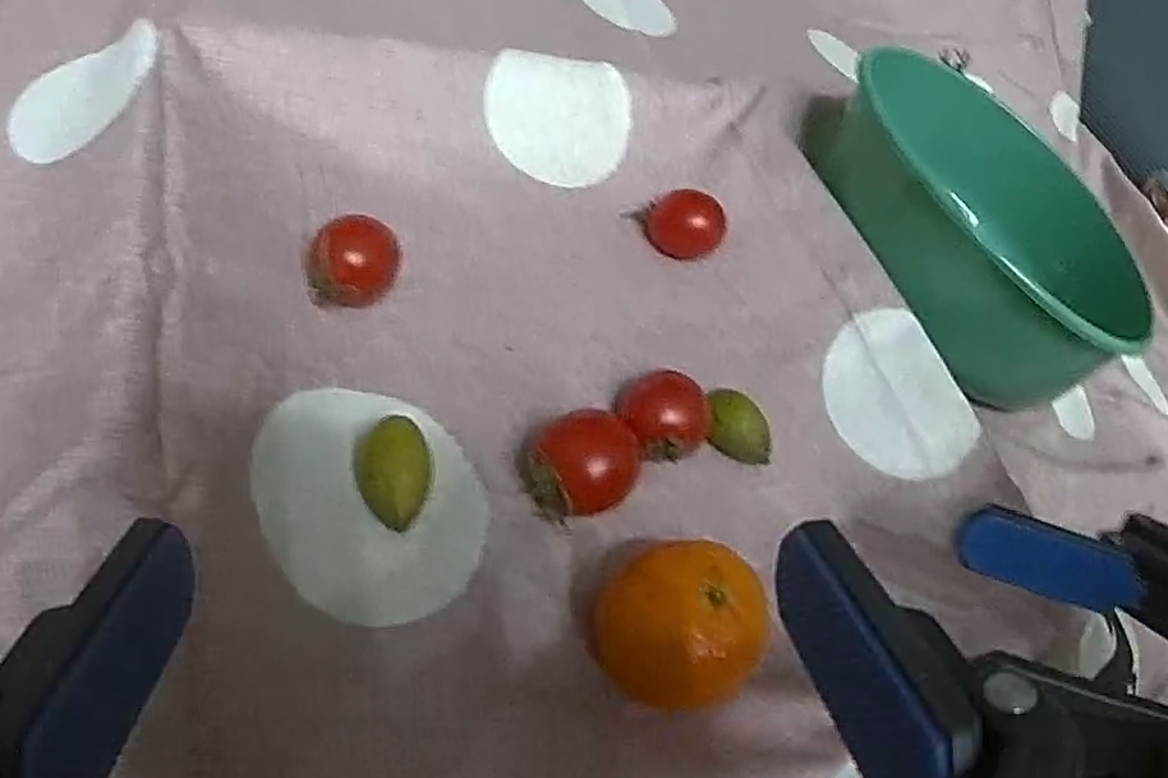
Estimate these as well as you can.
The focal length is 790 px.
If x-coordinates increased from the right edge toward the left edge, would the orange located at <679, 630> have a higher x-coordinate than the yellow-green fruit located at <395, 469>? no
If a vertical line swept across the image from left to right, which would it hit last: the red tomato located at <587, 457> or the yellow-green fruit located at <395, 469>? the red tomato
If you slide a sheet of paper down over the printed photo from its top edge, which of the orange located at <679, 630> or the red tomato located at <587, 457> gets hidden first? the red tomato
